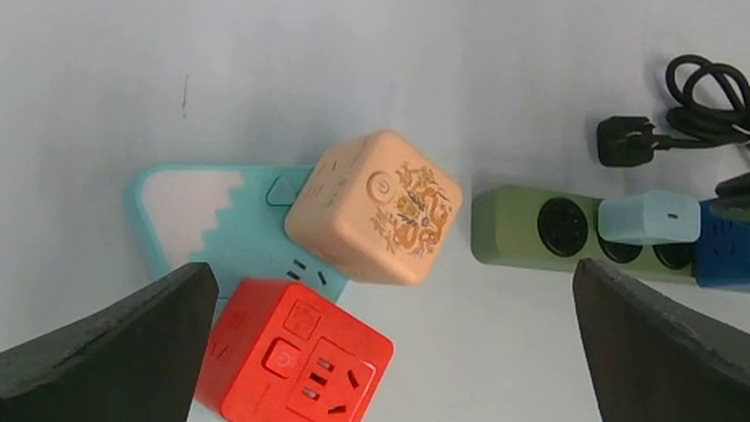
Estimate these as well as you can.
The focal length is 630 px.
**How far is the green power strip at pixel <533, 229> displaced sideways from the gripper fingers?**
Right 84 mm.

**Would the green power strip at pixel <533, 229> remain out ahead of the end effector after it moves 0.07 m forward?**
Yep.

